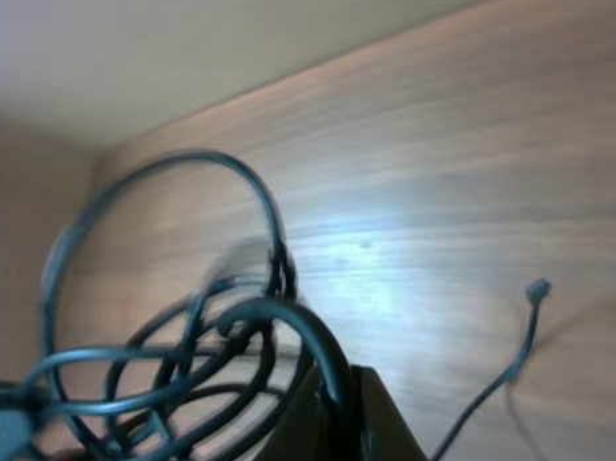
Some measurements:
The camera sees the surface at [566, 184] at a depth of 33.1 centimeters.
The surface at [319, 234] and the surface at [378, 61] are 21.1 centimeters apart.
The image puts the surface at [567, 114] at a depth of 34.0 centimeters.
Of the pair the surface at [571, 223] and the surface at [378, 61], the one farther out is the surface at [378, 61].
